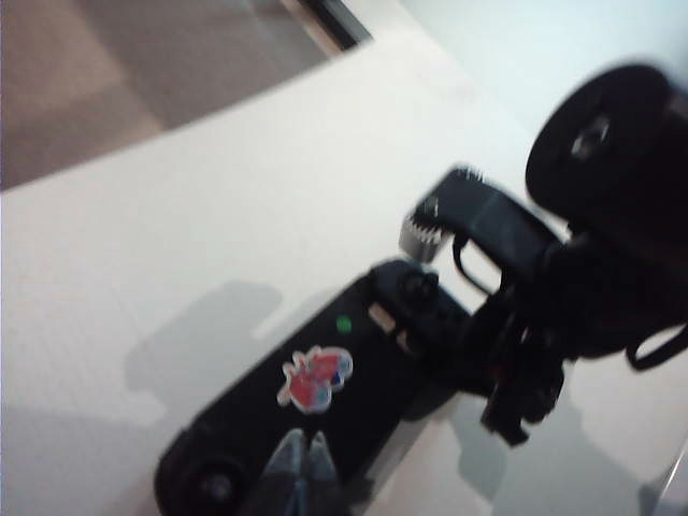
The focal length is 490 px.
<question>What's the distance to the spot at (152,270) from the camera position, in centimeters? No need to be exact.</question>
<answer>31cm</answer>
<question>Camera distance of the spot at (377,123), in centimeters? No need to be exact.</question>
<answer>45cm</answer>
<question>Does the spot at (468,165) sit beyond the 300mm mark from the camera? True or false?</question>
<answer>True</answer>
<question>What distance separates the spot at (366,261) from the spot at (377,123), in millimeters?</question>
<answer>151mm</answer>
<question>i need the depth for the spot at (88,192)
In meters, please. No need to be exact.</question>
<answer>0.32m</answer>
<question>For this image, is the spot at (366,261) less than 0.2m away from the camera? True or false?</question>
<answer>False</answer>
